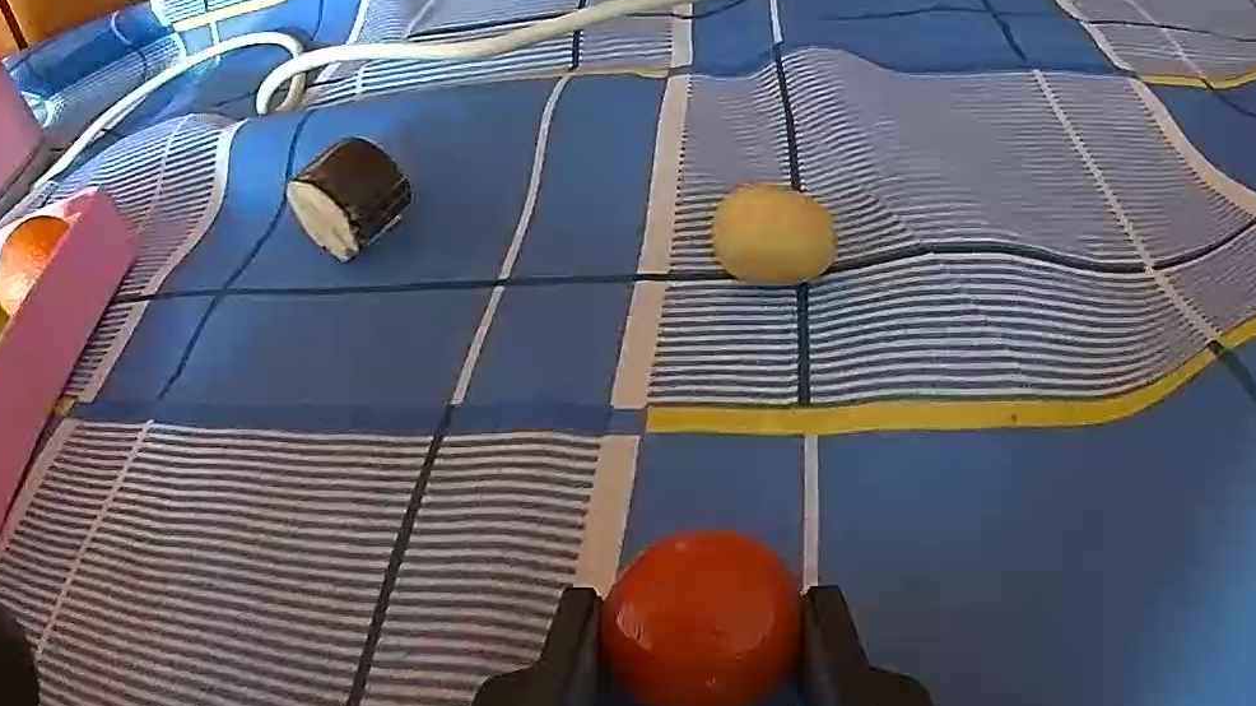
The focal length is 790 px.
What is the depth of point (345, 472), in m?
0.160
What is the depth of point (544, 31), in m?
0.278
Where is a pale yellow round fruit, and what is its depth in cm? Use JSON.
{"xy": [775, 235], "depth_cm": 17.6}
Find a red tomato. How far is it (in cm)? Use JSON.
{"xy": [701, 623], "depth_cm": 10.5}
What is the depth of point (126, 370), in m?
0.192
